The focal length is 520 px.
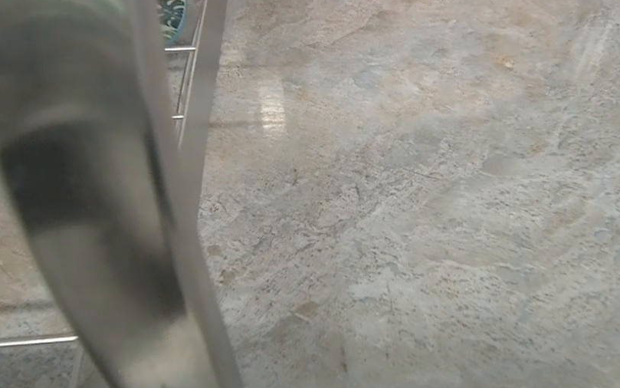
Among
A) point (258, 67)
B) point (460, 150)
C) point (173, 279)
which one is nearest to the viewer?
point (173, 279)

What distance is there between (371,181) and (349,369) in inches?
3.16

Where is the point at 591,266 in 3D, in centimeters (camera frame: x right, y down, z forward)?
(11.6, 2.8, 20.5)

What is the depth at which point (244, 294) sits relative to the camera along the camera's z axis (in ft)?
0.675

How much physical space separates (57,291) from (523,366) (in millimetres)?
164

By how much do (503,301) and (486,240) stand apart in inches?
1.04

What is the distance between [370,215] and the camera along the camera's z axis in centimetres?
22.5

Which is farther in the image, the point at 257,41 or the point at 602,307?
the point at 257,41

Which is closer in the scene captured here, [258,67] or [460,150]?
[460,150]

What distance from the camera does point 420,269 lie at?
208 mm

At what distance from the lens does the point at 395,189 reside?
0.232 m

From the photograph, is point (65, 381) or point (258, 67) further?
point (258, 67)

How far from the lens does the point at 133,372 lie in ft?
0.282

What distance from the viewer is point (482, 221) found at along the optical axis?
0.721 ft

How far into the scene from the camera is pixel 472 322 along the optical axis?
0.195m

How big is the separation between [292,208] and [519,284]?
3.88 inches

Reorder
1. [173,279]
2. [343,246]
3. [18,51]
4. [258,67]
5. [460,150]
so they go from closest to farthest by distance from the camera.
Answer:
[18,51] → [173,279] → [343,246] → [460,150] → [258,67]

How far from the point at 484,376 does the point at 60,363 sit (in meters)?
0.148

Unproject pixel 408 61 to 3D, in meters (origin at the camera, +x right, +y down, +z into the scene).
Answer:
(0.056, -0.070, 0.283)

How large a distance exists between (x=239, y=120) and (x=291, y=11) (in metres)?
0.094

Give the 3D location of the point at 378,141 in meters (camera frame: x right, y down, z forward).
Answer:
(0.034, -0.024, 0.249)

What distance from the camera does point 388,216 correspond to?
22.3cm

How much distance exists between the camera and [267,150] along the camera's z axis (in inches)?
9.76
